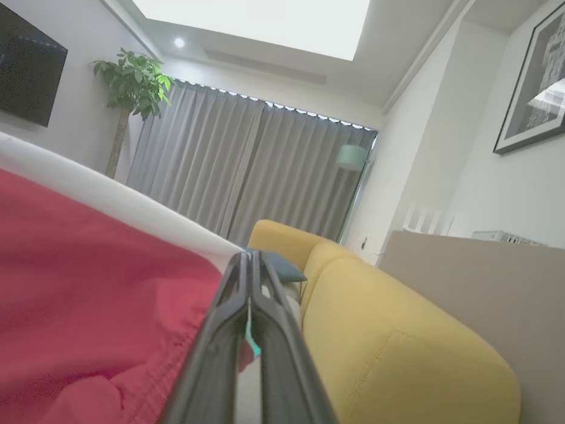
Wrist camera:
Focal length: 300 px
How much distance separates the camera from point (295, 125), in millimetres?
The depth is 3978 mm.
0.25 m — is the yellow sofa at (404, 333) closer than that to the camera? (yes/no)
No.
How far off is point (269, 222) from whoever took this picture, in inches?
It's 122.9 in away.
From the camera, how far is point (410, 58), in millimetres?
2821 mm.
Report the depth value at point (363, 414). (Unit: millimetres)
It's roughly 516 mm from the lens.
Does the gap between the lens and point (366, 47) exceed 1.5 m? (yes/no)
Yes.
